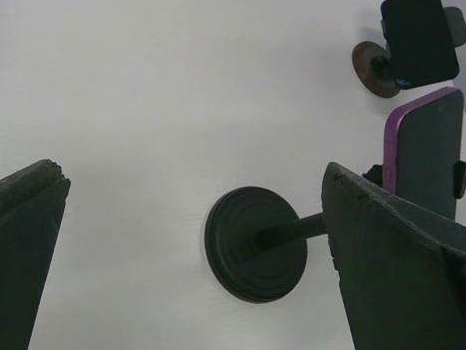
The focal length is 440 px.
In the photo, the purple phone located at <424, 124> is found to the right of the gripper.
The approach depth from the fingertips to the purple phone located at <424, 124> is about 6 cm.
